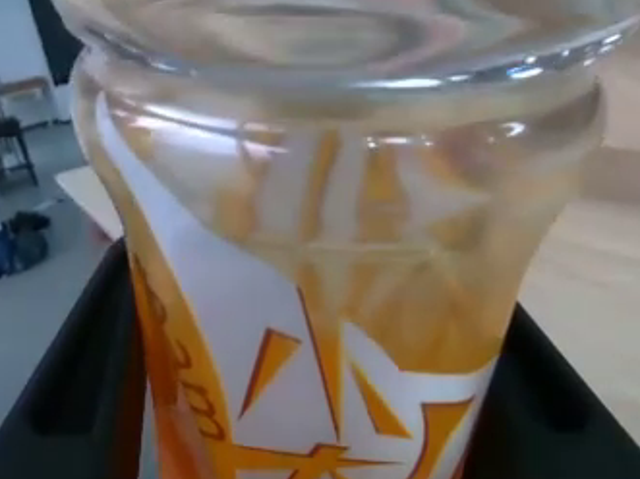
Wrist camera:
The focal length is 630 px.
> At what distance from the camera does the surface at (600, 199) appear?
Approximately 62.2 cm.
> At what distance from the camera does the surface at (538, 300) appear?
Approximately 46.7 cm.
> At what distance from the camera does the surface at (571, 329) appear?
Approximately 42.2 cm.
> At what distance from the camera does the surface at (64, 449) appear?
Approximately 7.0 cm.
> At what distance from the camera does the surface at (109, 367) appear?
Approximately 8.4 cm.
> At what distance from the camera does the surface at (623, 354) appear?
Approximately 38.7 cm.
